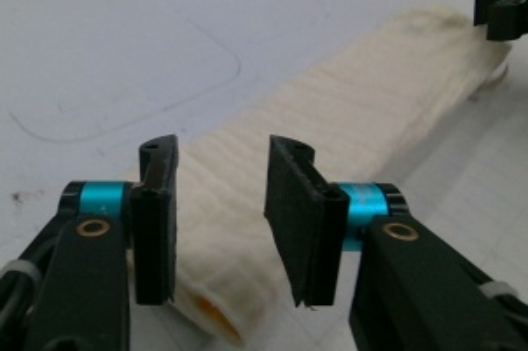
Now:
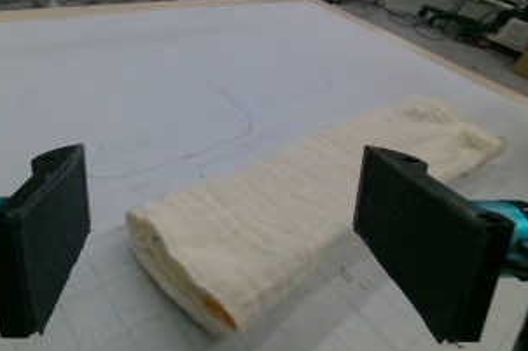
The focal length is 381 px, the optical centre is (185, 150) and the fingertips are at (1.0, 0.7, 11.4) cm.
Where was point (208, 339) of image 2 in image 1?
[200, 337]
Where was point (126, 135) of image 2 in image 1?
[92, 89]
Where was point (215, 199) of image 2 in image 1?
[202, 164]
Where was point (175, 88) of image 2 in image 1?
[150, 30]
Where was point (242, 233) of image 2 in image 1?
[238, 201]
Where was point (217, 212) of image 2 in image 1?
[206, 180]
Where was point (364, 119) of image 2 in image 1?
[361, 45]
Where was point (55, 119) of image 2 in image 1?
[5, 76]
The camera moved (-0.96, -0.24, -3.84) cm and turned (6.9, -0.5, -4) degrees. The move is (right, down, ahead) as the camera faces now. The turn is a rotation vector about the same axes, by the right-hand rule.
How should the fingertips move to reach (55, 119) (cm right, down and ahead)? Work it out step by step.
Match in image 1: (5, 76)
Lens distortion: small
With the camera's turn undone = (5, 76) rotated by (-6.9, 0.5, 4) degrees = (16, 111)
Parallax in x = 16 - 55 = -39 px
Pixels from centre = 16 - 185 = -169 px
Depth = (focal length * move right - pixels from centre * move ahead) / parallax = (381 * (-0.96) - (-169) * (-3.84)) / (-39) = (-365.76 - 648.96) / (-39) = -1014.72 / (-39) = 26.0 cm
Right of the camera = (x - centre x) * depth / focal length = (55 - 185) * 26.0 / 381 = -8.9 cm
Down from the camera = (y - centre y) * depth / focal length = (119 - 150) * 26.0 / 381 = -2.1 cm
From the fingertips = (right, down, depth) - fingertips = (-8.9, -2.1, 26.0) - (1.0, 0.7, 11.4) = (-9.9, -2.8, 14.6) cm
If I closed now, would that point be between the fingertips? no
